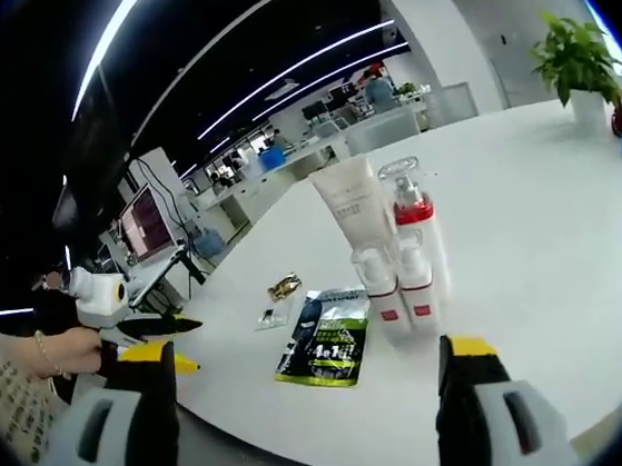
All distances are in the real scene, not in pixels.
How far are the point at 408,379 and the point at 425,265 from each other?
4.48 inches

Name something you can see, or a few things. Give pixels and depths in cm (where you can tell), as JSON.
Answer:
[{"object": "red-collared pump bottle", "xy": [413, 225]}, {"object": "tall white tube", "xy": [344, 209], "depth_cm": 22.0}]

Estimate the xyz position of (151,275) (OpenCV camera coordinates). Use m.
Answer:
(-0.474, 0.124, 0.573)

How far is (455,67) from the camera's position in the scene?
63.91 inches

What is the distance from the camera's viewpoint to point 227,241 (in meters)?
3.626

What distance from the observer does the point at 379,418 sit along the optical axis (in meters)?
0.154

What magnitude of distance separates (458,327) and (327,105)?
16.909 ft

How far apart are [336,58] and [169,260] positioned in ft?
18.344

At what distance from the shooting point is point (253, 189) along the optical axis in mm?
2931

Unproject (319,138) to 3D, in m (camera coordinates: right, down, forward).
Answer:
(0.147, -1.519, 3.544)

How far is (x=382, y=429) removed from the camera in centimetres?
14.3

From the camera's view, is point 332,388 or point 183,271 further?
point 183,271

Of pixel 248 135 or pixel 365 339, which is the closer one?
pixel 365 339

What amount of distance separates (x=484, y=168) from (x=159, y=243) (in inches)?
37.55

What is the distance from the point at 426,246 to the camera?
192 millimetres

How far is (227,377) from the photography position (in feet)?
0.939

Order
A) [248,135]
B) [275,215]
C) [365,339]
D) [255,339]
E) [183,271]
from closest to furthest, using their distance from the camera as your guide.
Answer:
1. [365,339]
2. [255,339]
3. [275,215]
4. [183,271]
5. [248,135]

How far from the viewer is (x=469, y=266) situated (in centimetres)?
24.8
